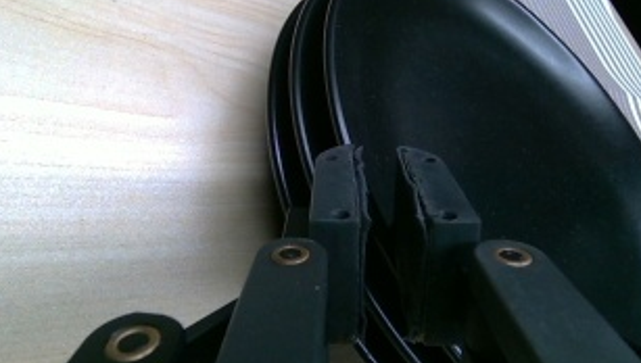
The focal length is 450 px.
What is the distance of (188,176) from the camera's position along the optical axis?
14.6cm

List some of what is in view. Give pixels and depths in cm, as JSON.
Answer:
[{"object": "plates", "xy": [479, 92], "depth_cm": 22.0}]

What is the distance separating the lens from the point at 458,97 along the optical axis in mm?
213

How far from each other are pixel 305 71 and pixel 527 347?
0.348 ft

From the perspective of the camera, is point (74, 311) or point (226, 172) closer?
point (74, 311)

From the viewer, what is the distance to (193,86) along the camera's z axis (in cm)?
16.1

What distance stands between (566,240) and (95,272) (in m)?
0.189

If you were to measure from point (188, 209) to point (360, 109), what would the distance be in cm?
7.1

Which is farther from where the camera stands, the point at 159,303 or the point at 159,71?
the point at 159,71

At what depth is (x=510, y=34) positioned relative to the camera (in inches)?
9.23

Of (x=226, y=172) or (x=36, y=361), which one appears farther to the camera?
(x=226, y=172)

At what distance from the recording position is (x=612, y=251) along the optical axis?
207 millimetres

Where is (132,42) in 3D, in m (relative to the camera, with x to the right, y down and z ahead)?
(-0.064, -0.048, 0.155)

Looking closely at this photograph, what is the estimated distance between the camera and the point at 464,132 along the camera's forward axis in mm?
206

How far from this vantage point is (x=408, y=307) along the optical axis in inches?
3.41

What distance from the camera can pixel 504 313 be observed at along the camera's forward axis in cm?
6.2

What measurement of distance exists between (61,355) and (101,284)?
0.71 inches

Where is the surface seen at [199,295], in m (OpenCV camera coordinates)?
(-0.034, 0.032, 0.131)
